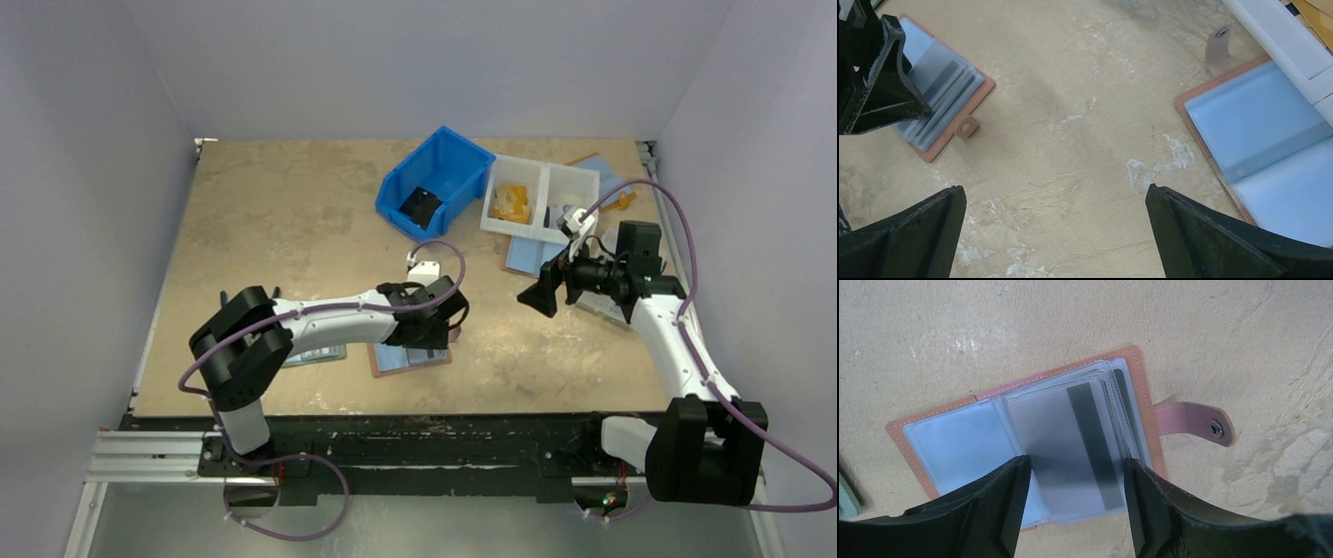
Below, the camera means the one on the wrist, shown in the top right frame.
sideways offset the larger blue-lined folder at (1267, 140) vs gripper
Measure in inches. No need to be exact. 6 in right, approximately.
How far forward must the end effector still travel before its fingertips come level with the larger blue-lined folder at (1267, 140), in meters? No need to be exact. That'd be 0.08 m.
